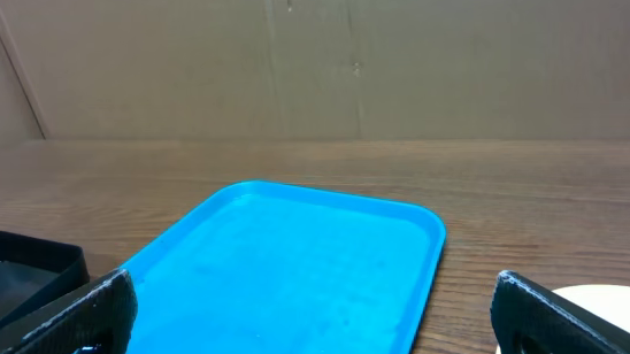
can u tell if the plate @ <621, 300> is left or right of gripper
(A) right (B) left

(A)

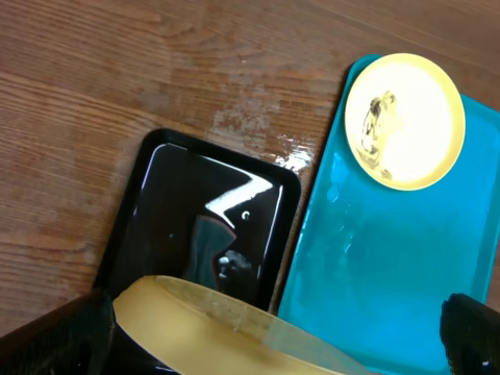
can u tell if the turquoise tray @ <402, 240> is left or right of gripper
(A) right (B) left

(A)

